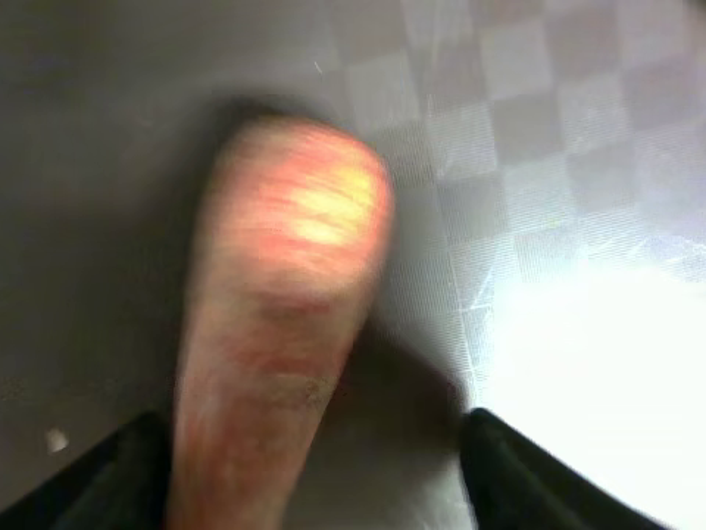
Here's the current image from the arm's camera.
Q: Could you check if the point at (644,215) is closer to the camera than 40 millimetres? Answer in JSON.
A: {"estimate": false}
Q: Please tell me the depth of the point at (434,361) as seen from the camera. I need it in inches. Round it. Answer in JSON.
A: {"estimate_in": 4}
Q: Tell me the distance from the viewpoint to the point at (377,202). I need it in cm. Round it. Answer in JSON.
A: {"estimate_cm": 9}
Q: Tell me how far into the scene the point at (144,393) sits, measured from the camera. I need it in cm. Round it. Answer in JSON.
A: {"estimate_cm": 10}
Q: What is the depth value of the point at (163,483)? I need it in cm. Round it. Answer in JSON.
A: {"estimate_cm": 9}
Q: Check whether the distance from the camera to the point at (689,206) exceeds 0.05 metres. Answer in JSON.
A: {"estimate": true}
